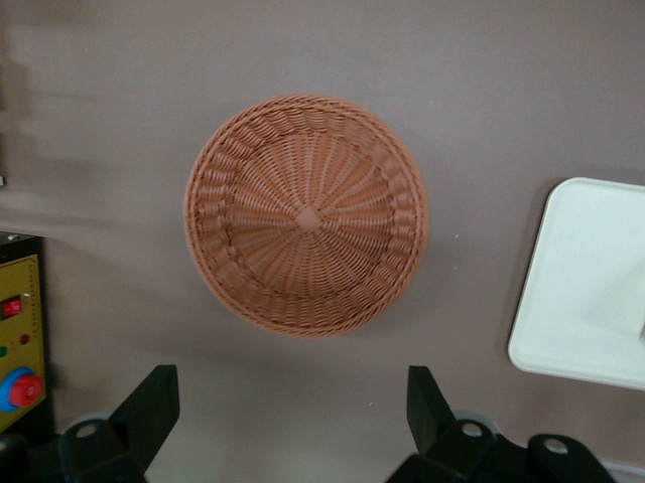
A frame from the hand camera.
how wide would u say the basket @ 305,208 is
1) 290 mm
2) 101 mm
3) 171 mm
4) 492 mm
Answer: 1
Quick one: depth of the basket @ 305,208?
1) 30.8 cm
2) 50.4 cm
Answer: 2
